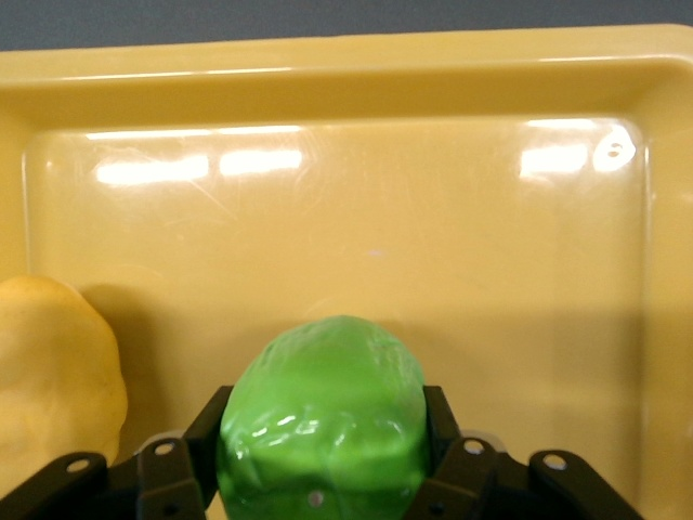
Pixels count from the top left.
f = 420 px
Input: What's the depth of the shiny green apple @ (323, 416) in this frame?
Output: 11 cm
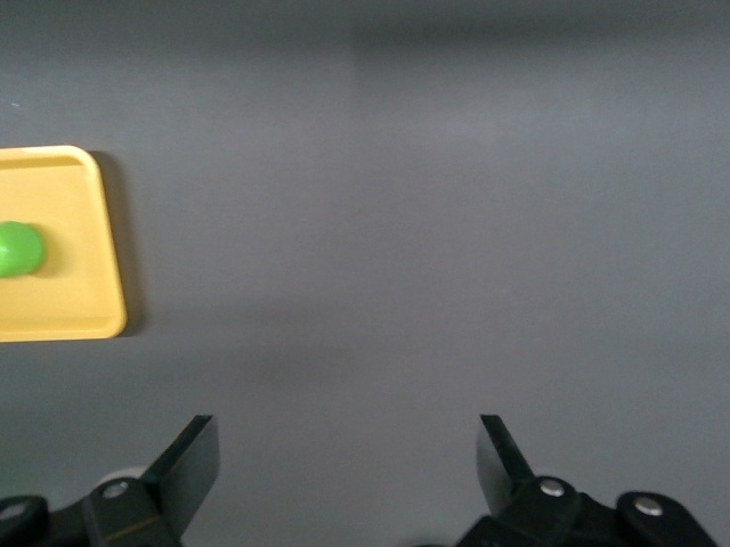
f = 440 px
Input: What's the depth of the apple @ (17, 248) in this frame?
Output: 58 cm
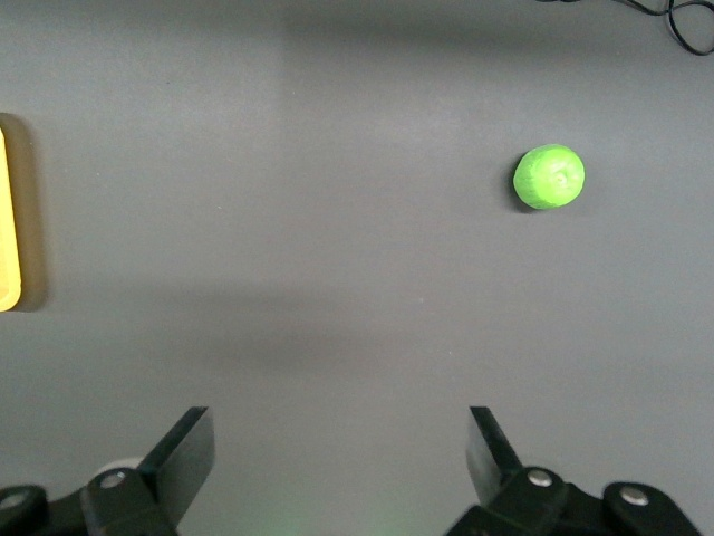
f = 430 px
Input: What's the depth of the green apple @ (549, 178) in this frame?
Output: 47 cm
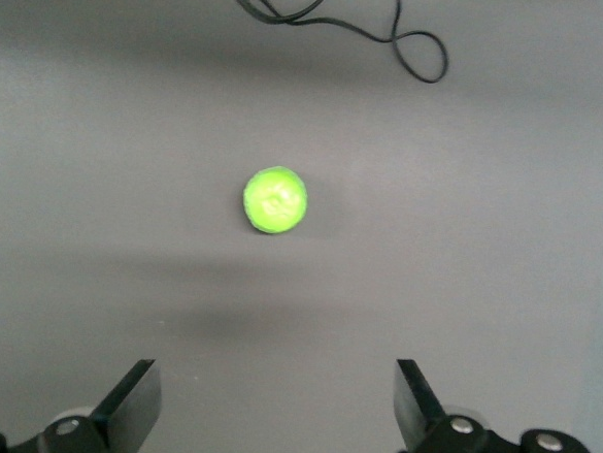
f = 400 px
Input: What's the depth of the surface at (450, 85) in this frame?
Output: 48 cm
